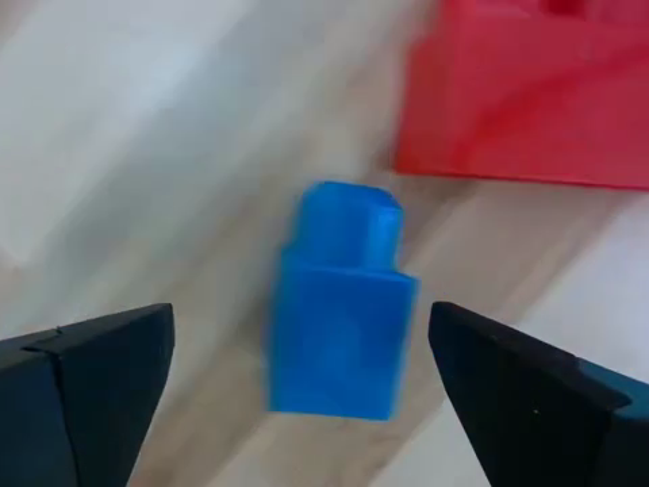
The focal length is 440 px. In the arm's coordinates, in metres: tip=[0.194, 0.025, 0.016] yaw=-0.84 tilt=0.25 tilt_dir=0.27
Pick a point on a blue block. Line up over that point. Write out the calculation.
Blue block: pixel (345, 298)
Spot straight below the gripper: (304, 323)
Gap right in the image ≈ 0.010 m
Gap up in the image ≈ 0.006 m
Image right, in the arm's axes = (cos(yaw), sin(yaw)) = (cos(-0.84), sin(-0.84)) = (0.667, -0.745)
Image up, in the arm's axes = (-sin(yaw), cos(yaw)) = (0.745, 0.667)
Move = gap right × image right + gap up × image up = 0.010 × (0.667, -0.745) + 0.006 × (0.745, 0.667) = (0.011, -0.003) m
Target = tip + move = (0.194, 0.025) + (0.011, -0.003) = (0.205, 0.022) m
Length of the move = √(0.011² + (-0.003)²) = 0.011 m
Lined up to begin with (within 0.02 m)? 0.011 < 0.02, so yes
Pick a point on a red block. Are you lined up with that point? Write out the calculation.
Red block: pixel (549, 88)
Spot straight below the gripper: (304, 323)
Gap right in the image ≈ 0.059 m
Gap up in the image ≈ 0.057 m
Image right, in the arm's axes = (cos(yaw), sin(yaw)) = (cos(-0.84), sin(-0.84)) = (0.667, -0.745)
Image up, in the arm's axes = (-sin(yaw), cos(yaw)) = (0.745, 0.667)
Move = gap right × image right + gap up × image up = 0.059 × (0.667, -0.745) + 0.057 × (0.745, 0.667) = (0.082, -0.006) m
Target = tip + move = (0.194, 0.025) + (0.082, -0.006) = (0.276, 0.019) m
Length of the move = √(0.082² + (-0.006)²) = 0.082 m
Lined up (within 0.02 m)? 0.082 ≥ 0.02, so no
